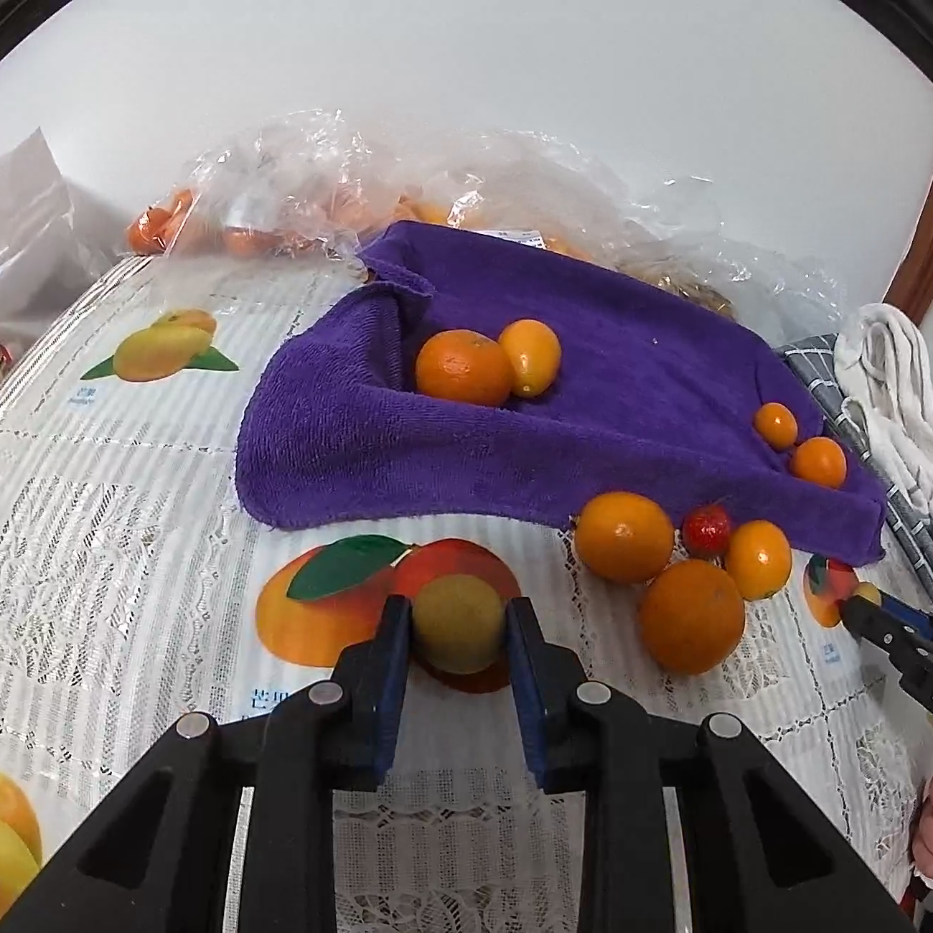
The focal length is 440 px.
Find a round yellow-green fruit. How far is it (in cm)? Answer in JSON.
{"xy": [457, 610], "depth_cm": 10.7}
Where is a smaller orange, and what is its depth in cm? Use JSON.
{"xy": [820, 461], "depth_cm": 20.0}
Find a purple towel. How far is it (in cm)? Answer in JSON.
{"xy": [661, 387], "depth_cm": 24.9}
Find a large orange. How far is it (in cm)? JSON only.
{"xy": [692, 613], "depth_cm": 11.9}
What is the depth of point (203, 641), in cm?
10.6
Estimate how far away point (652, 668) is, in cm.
13.2
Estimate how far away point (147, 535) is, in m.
0.120
